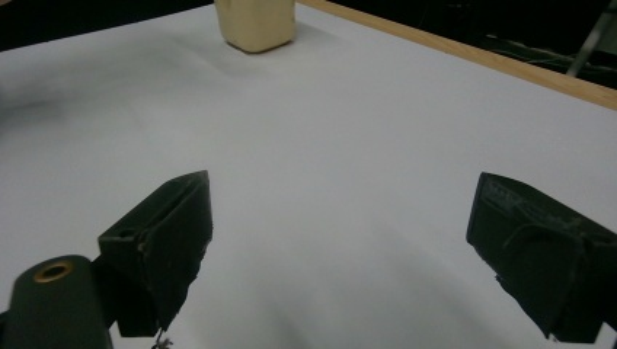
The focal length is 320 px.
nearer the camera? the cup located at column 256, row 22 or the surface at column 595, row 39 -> The cup located at column 256, row 22, it seems.
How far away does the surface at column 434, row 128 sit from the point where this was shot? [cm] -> Around 28.7 cm.
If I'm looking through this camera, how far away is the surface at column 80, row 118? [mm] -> It's 308 mm away.
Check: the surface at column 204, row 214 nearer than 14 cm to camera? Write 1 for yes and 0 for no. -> 1
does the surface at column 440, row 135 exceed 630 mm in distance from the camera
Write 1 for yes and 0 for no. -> 0
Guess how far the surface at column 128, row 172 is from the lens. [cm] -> It's about 25.2 cm away.
